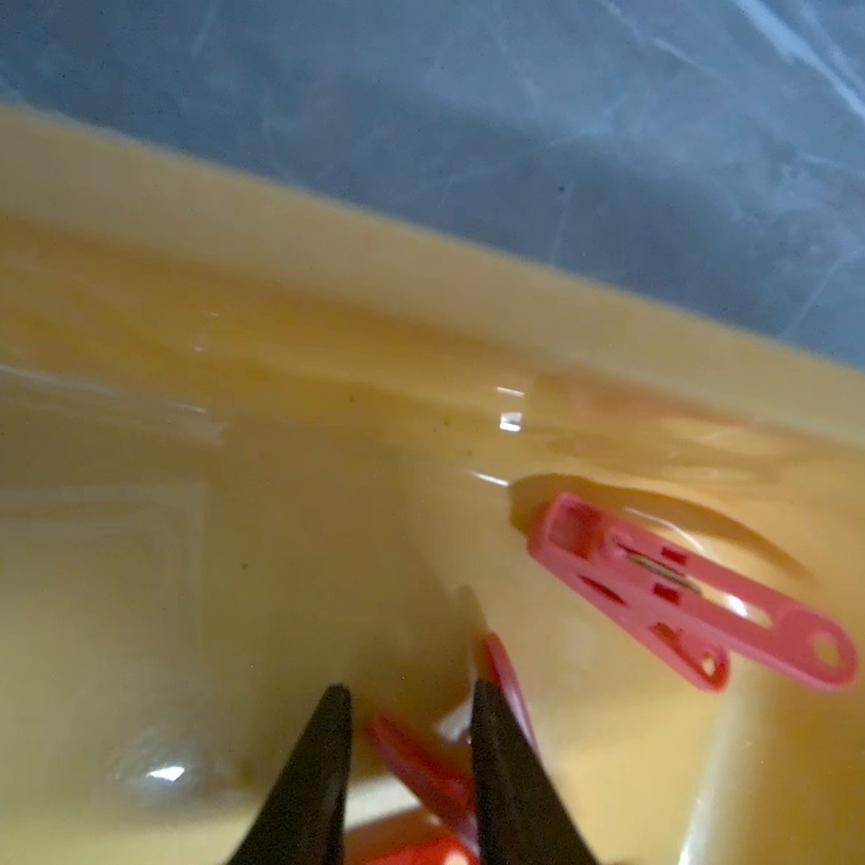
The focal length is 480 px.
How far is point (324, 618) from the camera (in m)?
0.10
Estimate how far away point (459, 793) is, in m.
0.09
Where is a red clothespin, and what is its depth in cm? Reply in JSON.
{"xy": [646, 581], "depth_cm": 9.1}
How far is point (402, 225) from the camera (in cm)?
9.7
